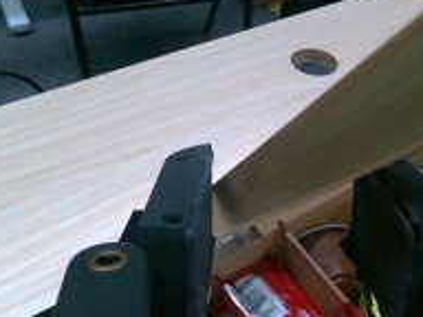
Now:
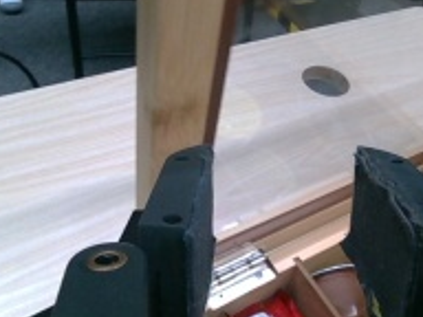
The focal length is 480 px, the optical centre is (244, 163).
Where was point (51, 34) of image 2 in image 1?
[60, 51]
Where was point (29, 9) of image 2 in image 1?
[37, 30]
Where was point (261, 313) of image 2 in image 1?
[249, 275]
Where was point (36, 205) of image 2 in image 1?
[42, 200]
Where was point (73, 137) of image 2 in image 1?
[74, 136]
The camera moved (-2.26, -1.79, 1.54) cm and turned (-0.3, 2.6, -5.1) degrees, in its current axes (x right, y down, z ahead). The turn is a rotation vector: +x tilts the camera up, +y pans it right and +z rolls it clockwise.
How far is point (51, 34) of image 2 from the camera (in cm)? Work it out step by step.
Match in image 1: (60, 51)
Lens distortion: small
Without the rotation = (60, 51) rotated by (0.3, -2.6, 5.1) degrees = (45, 29)
Shift in x = 45 - 51 = -6 px, too small to triangulate
Estimated depth ~ 147.4 cm
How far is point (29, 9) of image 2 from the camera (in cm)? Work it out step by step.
Match in image 1: (37, 30)
Lens distortion: small
Without the rotation = (37, 30) rotated by (0.3, -2.6, 5.1) degrees = (23, 5)
Shift in x = 23 - 29 = -6 px, too small to triangulate
Estimated depth ~ 153.6 cm
